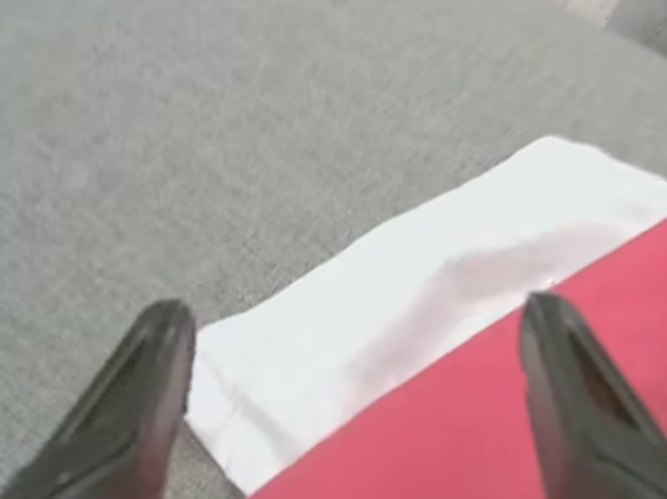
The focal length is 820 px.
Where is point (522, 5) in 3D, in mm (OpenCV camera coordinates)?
(66, -85, 284)

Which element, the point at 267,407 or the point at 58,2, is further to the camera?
the point at 58,2

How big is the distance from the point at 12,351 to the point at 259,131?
0.09 metres

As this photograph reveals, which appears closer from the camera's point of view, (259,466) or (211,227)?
(259,466)

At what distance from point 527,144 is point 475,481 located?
125 millimetres

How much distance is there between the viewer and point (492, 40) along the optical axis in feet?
0.88

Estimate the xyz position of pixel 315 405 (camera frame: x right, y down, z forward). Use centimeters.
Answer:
(-0.4, 3.4, 17.4)

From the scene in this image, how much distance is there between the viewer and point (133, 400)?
0.09 m

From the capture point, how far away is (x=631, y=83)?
0.26m

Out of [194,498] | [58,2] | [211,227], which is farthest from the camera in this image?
[58,2]

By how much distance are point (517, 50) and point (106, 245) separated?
14.6 cm

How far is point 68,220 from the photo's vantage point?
0.673ft

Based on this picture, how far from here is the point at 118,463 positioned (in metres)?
0.08

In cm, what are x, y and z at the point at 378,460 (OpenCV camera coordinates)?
(0.8, 3.6, 14.0)

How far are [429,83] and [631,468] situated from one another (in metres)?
0.19

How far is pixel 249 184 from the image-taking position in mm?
216

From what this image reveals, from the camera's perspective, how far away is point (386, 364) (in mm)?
183

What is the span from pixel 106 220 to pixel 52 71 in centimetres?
6.0

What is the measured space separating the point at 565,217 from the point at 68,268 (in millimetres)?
124

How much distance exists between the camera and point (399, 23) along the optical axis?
0.27 m

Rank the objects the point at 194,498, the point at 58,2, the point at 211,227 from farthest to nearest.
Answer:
the point at 58,2, the point at 211,227, the point at 194,498

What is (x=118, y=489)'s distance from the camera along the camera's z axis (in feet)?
0.26

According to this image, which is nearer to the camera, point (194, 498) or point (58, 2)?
point (194, 498)
